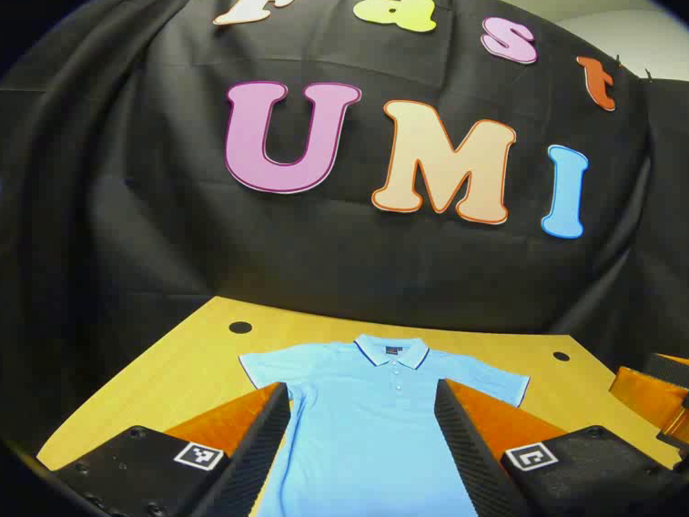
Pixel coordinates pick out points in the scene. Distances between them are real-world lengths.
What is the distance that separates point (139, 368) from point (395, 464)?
1.461ft

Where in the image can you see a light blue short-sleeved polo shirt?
[367,450]

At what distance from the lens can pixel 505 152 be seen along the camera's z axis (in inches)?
23.52

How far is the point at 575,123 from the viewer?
55.9 centimetres

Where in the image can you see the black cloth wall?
(85, 231)

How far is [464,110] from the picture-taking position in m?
0.586

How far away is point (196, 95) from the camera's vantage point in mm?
567

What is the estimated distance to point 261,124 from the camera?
595 millimetres

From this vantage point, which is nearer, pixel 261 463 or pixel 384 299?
pixel 261 463

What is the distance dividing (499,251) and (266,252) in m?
0.576

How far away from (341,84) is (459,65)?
1.082ft

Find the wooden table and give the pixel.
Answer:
(185,368)

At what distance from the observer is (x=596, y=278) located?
2.090 feet

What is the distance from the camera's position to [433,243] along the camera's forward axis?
66.0 centimetres

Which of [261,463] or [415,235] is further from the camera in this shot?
[415,235]

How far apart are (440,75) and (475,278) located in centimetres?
60.4

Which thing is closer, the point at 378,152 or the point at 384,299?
the point at 378,152

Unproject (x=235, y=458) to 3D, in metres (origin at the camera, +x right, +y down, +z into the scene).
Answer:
(-0.040, 0.077, 0.072)

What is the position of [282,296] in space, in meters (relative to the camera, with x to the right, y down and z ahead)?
(-0.157, 0.107, 0.718)

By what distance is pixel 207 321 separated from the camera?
59.5 centimetres
